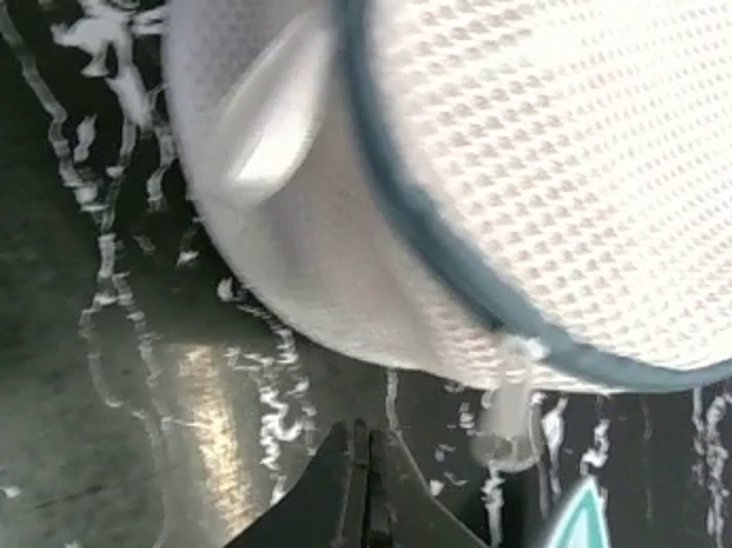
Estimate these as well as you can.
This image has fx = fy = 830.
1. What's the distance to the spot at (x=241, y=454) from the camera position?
25.4cm
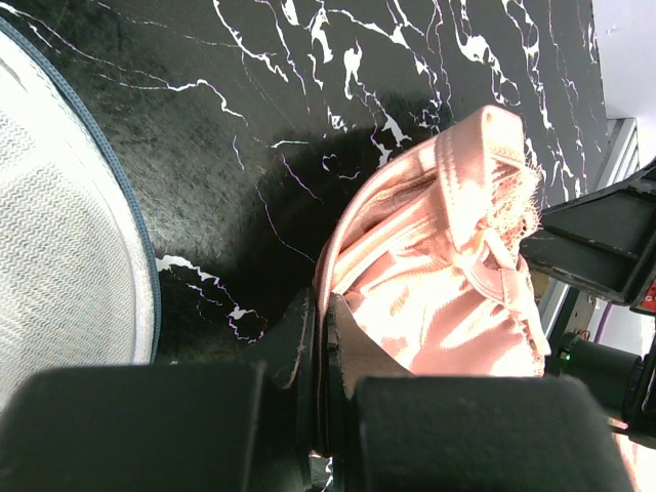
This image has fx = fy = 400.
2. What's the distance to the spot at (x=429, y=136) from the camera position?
21.4cm
